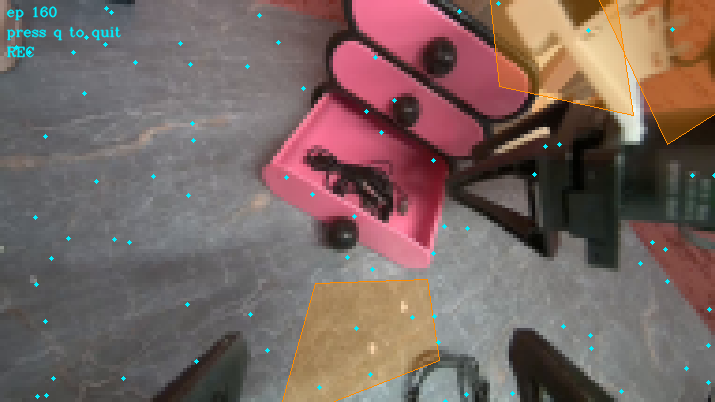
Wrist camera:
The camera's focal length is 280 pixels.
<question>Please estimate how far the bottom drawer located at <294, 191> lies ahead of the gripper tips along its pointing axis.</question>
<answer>0.168 m</answer>
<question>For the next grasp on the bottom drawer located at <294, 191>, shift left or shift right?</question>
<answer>Left</answer>
